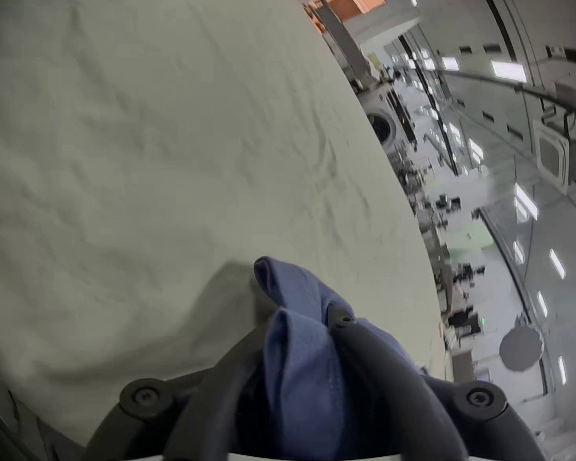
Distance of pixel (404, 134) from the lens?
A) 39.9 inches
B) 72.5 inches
B) 72.5 inches

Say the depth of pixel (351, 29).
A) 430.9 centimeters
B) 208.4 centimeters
A) 430.9 centimeters

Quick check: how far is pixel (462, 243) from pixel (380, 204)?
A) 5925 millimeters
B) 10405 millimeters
A) 5925 millimeters

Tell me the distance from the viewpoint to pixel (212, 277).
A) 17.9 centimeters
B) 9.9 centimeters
B) 9.9 centimeters

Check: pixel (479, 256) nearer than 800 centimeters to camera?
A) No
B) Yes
B) Yes

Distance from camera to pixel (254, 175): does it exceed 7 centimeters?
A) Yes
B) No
A) Yes

